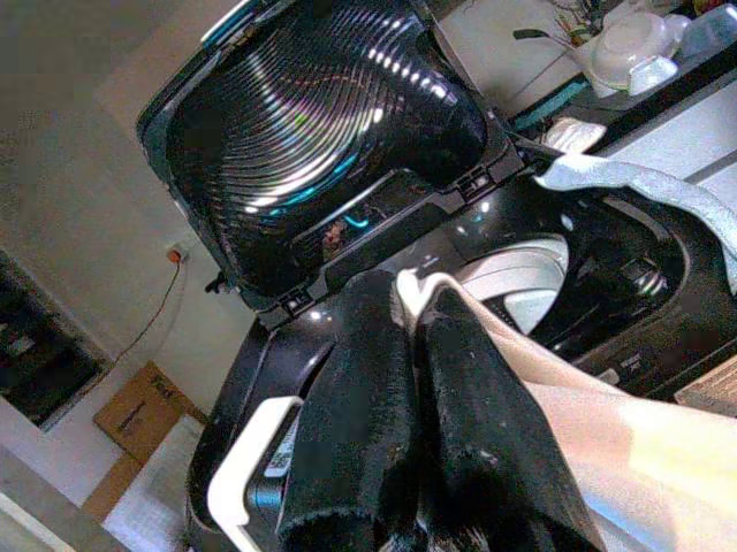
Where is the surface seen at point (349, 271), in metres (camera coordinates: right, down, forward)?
(-0.031, 0.002, 0.752)

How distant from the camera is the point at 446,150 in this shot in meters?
0.687

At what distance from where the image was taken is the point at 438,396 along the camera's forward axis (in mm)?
65

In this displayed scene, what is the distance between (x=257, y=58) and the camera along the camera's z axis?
69.6cm

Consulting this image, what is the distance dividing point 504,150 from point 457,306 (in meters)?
0.661

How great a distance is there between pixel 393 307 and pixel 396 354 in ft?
0.047

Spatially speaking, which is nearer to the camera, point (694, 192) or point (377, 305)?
point (377, 305)

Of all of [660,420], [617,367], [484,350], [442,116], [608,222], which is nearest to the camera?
[484,350]

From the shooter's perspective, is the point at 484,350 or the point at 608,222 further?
the point at 608,222

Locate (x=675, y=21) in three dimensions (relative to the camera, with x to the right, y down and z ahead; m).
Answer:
(0.864, -0.703, 1.311)

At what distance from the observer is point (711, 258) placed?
0.346 m

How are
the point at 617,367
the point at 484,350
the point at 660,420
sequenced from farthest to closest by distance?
1. the point at 617,367
2. the point at 660,420
3. the point at 484,350

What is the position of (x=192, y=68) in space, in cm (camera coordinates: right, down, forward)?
(-27.3, -31.4, 72.1)

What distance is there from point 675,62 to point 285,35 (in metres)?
1.170

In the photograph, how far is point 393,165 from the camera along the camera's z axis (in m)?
0.702

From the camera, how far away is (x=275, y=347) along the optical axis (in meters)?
0.764

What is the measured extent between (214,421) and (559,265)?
516 mm

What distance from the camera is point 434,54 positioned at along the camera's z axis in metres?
0.663

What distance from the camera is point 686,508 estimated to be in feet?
0.268

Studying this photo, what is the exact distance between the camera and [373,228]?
735mm

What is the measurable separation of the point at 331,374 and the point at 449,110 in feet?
2.179

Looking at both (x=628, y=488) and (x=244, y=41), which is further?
(x=244, y=41)
